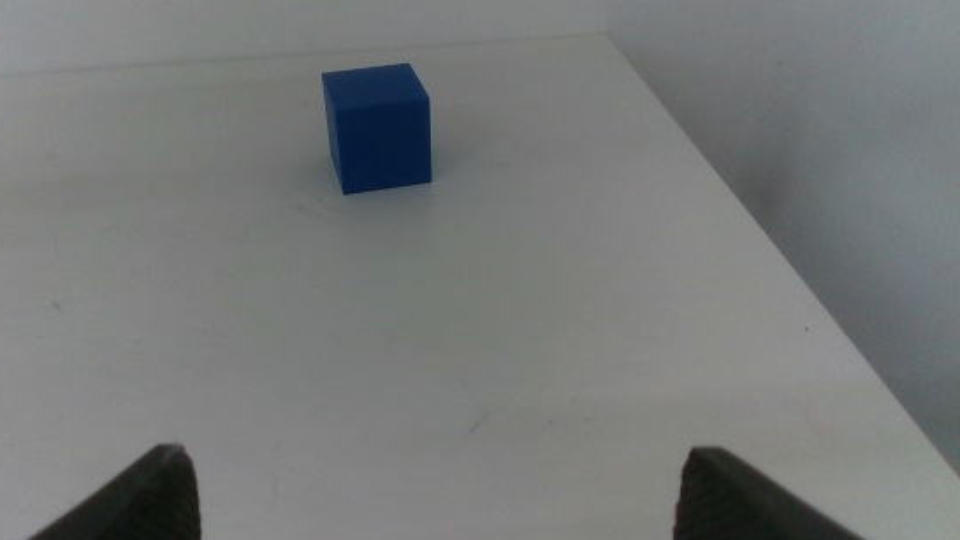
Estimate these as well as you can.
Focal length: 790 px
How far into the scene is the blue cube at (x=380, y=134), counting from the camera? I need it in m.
Along the camera's viewing axis, the blue cube at (x=380, y=134) is 0.428m out.
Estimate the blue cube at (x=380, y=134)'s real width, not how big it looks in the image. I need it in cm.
To grasp the blue cube at (x=380, y=134), the gripper must open about 5.4cm.
